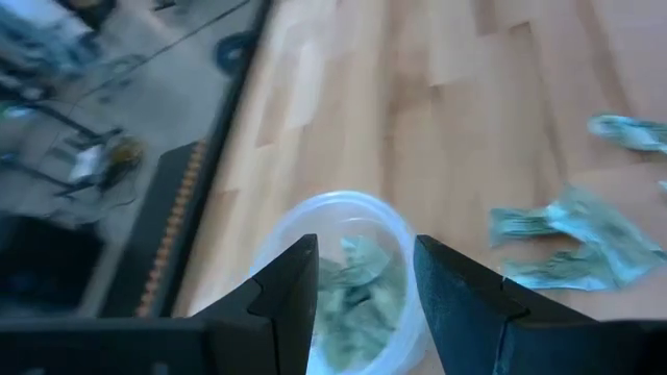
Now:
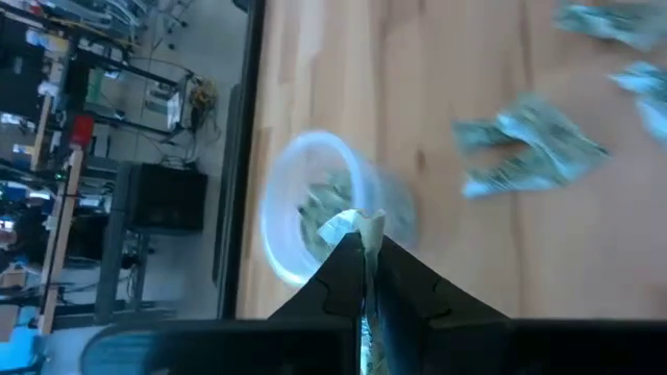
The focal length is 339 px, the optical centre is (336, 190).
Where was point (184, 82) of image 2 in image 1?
[109, 137]
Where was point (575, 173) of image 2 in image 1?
[634, 275]
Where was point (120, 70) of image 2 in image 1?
[32, 109]
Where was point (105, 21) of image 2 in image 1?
[30, 59]
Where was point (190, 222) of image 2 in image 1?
[67, 294]
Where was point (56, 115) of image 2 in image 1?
out of view
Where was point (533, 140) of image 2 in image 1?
[587, 235]
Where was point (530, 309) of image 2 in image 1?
out of view
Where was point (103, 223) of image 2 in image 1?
out of view
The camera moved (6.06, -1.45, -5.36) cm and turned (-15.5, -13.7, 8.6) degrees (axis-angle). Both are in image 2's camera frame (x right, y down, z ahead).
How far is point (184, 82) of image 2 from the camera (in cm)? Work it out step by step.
Same point in image 1: (109, 137)
Lens distortion: small
Without the rotation = (109, 137) rotated by (15.5, 13.7, -8.6) degrees = (190, 78)
Parallax in x = 190 - 184 = 6 px, too small to triangulate
Estimated depth ≈ 296.0 cm
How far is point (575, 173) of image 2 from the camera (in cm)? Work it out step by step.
Same point in image 1: (634, 275)
Lens distortion: small
Without the rotation = (634, 275) rotated by (15.5, 13.7, -8.6) degrees = (818, 127)
Parallax in x = 818 - 575 = 243 px
Pixels from centre = 818 - 336 = 482 px
Depth = (focal length * move right - pixels from centre * move ahead) / parallax = (339 * 6.06 - 482 * (-5.36)) / 243 = (2054.34 - (-2583.52)) / 243 = 4637.86 / 243 = 19.1 cm
